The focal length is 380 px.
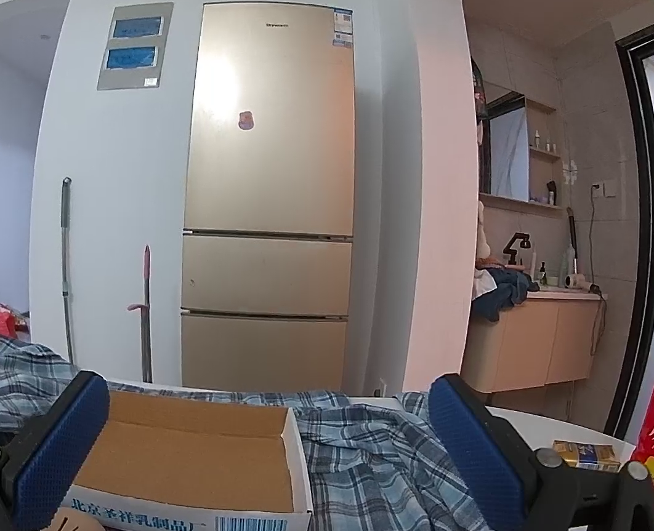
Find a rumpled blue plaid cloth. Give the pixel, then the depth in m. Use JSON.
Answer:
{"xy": [384, 475], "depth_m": 0.328}

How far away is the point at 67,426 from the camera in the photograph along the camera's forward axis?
0.225ft

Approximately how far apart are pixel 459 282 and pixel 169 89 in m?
1.493

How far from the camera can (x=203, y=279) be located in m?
1.104

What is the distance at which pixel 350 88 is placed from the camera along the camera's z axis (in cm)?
114.1

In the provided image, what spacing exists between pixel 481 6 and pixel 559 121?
78.9 cm

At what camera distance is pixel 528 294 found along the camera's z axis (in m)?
1.335

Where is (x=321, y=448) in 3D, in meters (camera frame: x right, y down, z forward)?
(-0.001, 0.199, 0.380)

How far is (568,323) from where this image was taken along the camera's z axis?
141.1 centimetres

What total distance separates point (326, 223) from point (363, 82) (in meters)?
0.935

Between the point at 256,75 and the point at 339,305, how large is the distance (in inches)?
30.61

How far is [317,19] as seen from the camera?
1102mm

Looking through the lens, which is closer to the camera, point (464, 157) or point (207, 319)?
point (207, 319)

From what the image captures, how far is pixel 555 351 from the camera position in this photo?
1.419 meters

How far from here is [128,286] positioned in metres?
1.540

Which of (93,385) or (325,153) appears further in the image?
(325,153)

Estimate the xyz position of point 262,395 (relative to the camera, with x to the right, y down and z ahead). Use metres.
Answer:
(-0.087, 0.183, 0.506)

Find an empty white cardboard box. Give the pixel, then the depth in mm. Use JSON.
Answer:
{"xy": [200, 461], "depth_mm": 318}

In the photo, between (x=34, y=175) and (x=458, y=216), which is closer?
(x=458, y=216)
